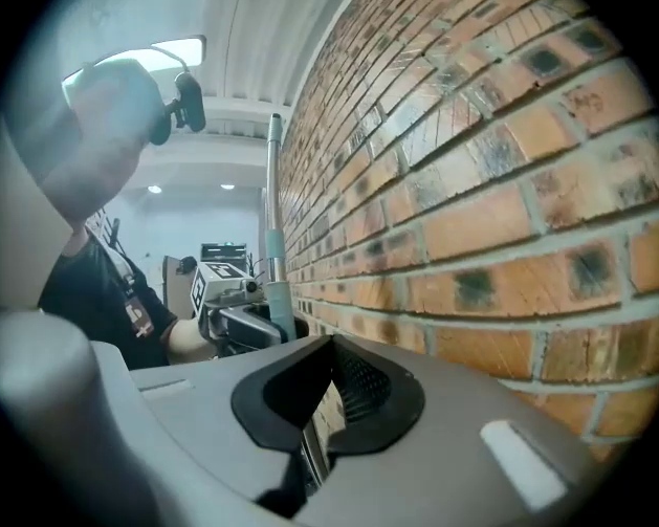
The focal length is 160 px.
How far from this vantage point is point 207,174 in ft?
4.341

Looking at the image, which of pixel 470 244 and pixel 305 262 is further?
pixel 305 262

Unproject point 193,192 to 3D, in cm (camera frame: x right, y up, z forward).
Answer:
(-391.6, 201.3, 348.1)

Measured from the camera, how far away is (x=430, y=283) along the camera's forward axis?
0.169 meters

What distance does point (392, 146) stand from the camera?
0.649 ft

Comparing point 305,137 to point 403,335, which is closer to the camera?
point 403,335

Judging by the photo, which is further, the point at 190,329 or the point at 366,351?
the point at 190,329

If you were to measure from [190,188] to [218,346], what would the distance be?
5.485 m

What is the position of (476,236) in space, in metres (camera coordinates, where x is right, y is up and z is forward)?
(0.142, 0.025, 0.119)

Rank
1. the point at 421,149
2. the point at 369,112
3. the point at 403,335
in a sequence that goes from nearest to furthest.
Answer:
1. the point at 421,149
2. the point at 403,335
3. the point at 369,112

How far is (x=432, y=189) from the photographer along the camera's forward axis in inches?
6.14

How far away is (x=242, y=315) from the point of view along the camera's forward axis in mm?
174

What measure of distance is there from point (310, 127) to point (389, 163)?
20.78 inches

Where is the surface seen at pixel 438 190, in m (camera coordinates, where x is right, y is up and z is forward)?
(0.124, 0.083, 0.149)

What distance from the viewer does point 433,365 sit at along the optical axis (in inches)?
2.43

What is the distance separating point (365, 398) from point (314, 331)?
0.494m

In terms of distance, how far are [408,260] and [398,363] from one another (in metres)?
0.157

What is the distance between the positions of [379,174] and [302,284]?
1.648ft

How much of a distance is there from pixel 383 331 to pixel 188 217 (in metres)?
5.260

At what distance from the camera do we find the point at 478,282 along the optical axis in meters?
0.119

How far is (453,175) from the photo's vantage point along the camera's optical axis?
0.130 metres

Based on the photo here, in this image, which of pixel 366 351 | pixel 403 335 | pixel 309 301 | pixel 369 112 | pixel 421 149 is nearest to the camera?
pixel 366 351

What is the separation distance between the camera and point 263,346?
154mm
